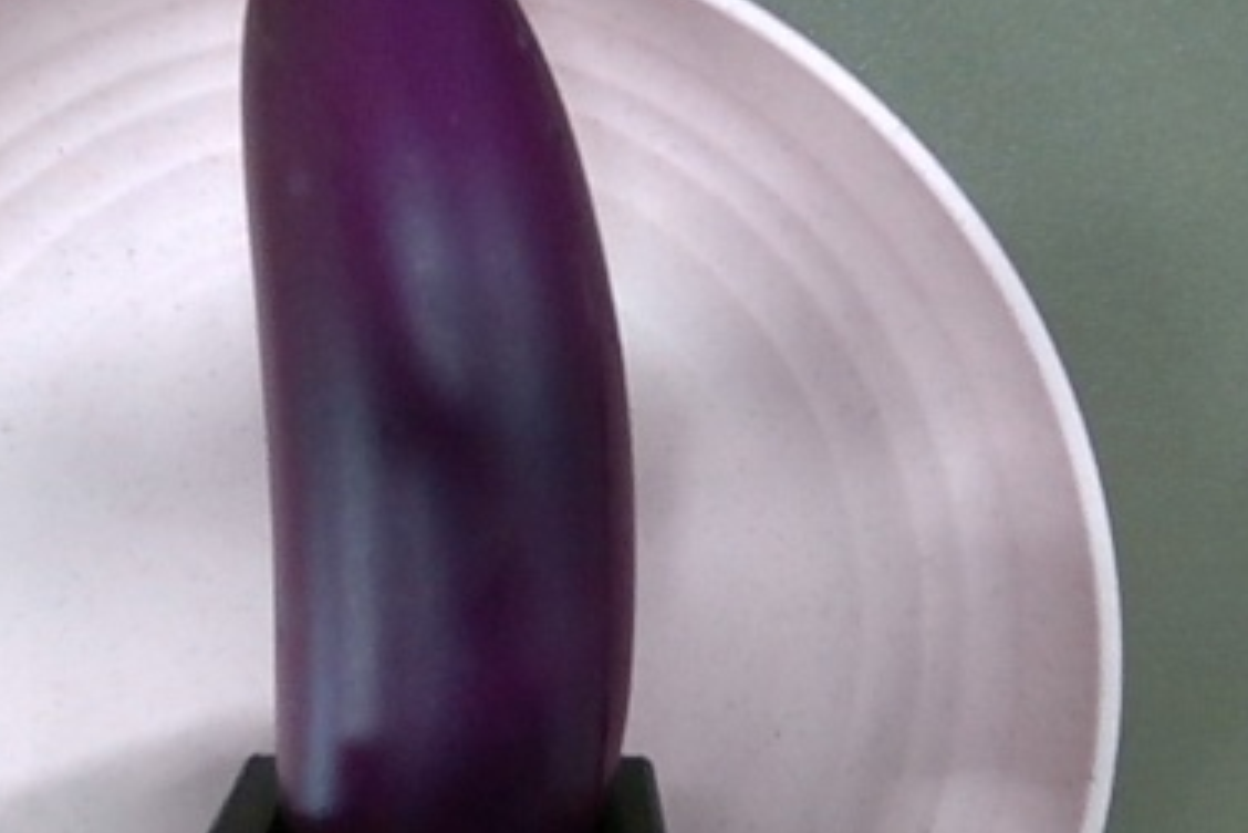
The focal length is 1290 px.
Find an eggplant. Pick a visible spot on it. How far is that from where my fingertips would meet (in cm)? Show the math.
Where the fingertips would meet: pixel (444, 829), depth ≈ 16.4 cm
Eggplant: pixel (436, 320), depth ≈ 12.6 cm
Ahead = object depth − fingertip depth = 12.6 − 16.4 = -3.8 cm
Right of the fingertips ≈ 0.2 cm
Down from the fingertips ≈ -6.4 cm
Total distance = √(ahead² + right² + down²) = √((-3.8)² + 0.2² + (-6.4)²) = 7.4 cm
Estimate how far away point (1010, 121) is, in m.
0.188
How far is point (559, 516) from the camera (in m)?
0.132
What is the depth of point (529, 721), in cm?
13.2
